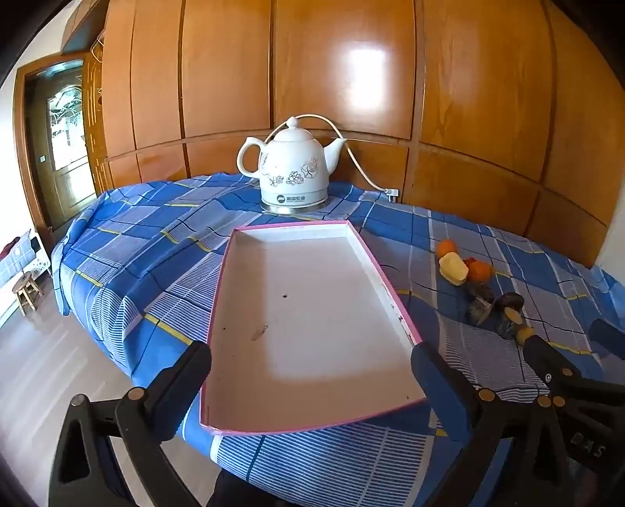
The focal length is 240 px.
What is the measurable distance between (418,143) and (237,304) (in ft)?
1.771

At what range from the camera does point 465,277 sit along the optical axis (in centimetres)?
29.0

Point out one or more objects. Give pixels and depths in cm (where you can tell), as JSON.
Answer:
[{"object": "white ceramic electric kettle", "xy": [291, 172], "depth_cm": 42.6}, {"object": "plug", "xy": [391, 191], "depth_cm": 54.6}, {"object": "small stool", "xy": [25, 291]}]

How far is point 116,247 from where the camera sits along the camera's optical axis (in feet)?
1.280

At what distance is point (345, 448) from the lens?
151mm

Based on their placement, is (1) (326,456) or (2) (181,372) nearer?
(2) (181,372)

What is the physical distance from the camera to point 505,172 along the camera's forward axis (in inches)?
16.34

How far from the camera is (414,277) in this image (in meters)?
0.319

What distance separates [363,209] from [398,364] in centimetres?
36.4

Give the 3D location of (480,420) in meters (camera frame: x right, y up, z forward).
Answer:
(0.053, -0.047, 0.050)

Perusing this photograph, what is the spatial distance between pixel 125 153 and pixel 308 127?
975mm

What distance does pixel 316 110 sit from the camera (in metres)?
0.513

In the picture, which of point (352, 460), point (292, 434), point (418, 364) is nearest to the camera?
point (418, 364)

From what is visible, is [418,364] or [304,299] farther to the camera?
[304,299]

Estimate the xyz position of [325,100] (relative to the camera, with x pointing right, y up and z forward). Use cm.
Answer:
(3.7, 43.4, 49.1)

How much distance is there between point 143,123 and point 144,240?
73.2 centimetres

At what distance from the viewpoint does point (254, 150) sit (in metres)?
0.645

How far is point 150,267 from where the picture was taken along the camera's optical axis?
0.945 feet
